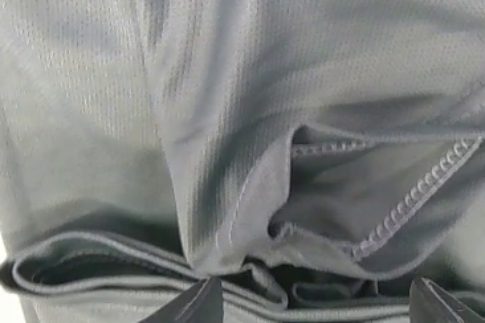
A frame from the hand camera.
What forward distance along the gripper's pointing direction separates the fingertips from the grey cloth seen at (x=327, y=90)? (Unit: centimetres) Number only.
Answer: 4.7
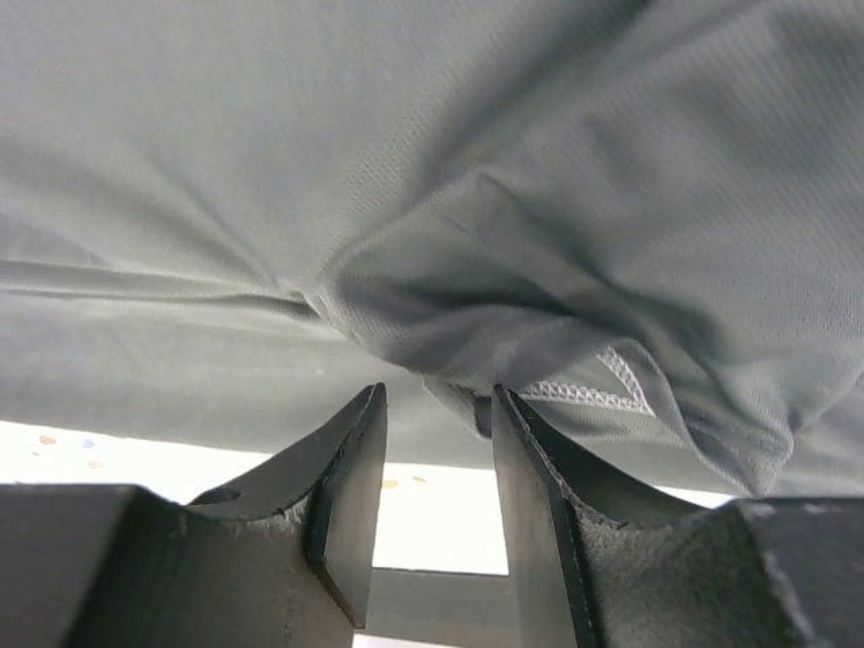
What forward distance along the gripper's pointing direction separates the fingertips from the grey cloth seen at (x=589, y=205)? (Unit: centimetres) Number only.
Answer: 2.1
